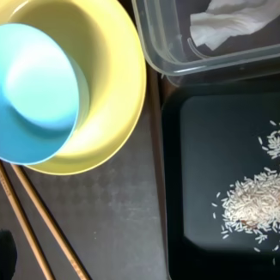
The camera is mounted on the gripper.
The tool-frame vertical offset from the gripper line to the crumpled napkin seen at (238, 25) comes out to 72 mm up.
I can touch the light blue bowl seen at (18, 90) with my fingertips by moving 138 mm left, 11 mm up and 217 mm forward.
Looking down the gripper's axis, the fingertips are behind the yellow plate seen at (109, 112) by 193 mm.
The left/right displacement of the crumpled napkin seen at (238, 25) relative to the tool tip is 67 mm right.
